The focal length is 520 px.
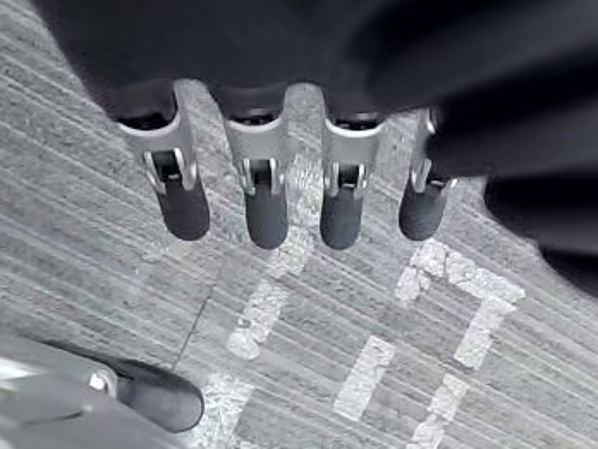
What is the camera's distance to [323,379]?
0.638 m

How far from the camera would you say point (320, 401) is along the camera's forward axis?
633 mm

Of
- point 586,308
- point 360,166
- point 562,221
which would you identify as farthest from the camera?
point 586,308

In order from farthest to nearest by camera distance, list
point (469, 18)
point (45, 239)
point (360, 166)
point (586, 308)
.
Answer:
point (586, 308) > point (45, 239) > point (360, 166) > point (469, 18)

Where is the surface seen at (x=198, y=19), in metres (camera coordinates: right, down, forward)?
(-0.014, -0.029, 0.083)

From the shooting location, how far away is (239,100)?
0.121 m

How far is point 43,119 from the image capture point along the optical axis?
625mm

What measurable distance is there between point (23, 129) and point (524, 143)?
64.4 cm

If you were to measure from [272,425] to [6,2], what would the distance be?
556 mm

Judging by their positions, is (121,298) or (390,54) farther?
(121,298)

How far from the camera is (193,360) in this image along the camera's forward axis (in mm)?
611

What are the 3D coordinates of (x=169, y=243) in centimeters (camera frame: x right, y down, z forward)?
(-15.0, 2.3, 63.0)

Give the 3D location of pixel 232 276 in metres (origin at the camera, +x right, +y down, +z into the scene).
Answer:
(-0.078, 0.062, 0.632)

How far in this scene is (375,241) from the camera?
67.6cm

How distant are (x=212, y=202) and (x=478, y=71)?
0.589 m

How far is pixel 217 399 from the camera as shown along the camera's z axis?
607mm

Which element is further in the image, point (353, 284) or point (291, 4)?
point (353, 284)

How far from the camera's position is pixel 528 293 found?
28.05 inches

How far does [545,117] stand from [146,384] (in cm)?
57.8

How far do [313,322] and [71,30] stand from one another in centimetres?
57.8

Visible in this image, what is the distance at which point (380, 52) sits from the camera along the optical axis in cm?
7.1

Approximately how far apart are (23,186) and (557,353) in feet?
2.364

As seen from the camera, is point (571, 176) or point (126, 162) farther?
point (126, 162)
